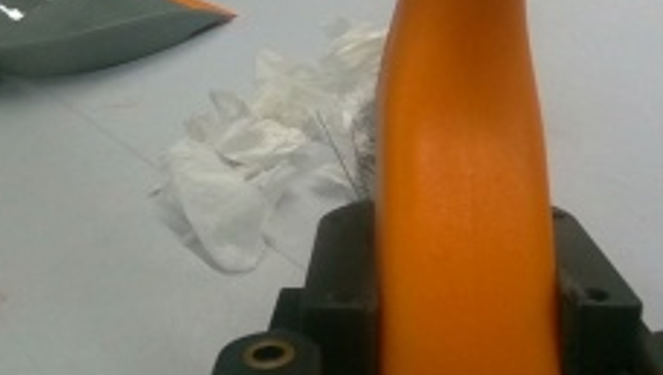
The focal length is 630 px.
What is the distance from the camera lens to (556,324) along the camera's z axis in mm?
76

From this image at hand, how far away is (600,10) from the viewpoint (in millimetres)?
359

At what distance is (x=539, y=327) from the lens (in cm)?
7.4

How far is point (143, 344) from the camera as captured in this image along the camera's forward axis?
232 millimetres

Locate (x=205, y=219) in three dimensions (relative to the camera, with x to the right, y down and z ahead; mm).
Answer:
(-49, 13, 254)

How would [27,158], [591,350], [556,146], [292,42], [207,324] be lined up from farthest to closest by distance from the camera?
[292,42]
[27,158]
[556,146]
[207,324]
[591,350]

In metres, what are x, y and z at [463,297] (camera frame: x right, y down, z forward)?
(0.016, 0.014, 0.076)

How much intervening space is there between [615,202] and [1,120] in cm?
33.1

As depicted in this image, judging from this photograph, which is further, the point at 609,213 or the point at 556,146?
the point at 556,146

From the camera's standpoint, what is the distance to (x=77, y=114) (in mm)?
369

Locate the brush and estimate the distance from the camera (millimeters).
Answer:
(463, 231), 80 millimeters

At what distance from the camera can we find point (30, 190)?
32.1 centimetres

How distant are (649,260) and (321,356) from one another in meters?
0.186

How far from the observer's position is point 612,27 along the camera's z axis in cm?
34.2

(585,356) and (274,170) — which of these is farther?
(274,170)

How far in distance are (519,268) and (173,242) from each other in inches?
8.46

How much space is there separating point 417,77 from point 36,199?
0.891 ft

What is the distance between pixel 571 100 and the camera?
11.74 inches
